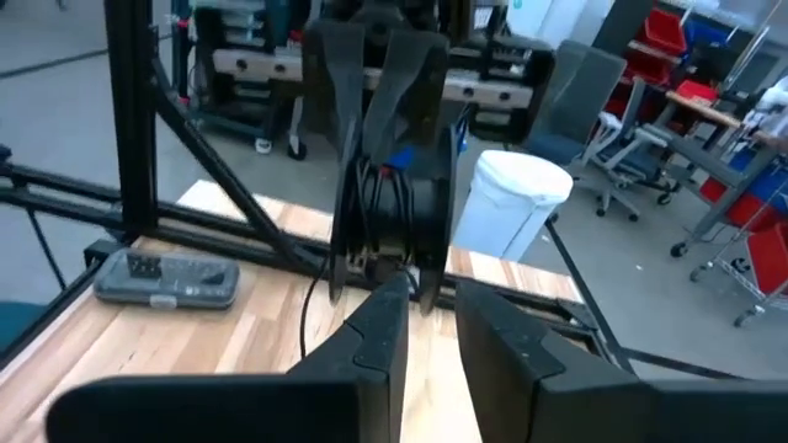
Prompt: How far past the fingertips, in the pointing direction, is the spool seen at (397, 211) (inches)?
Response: 2.0 inches.

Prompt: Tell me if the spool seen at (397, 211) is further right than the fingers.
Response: No.

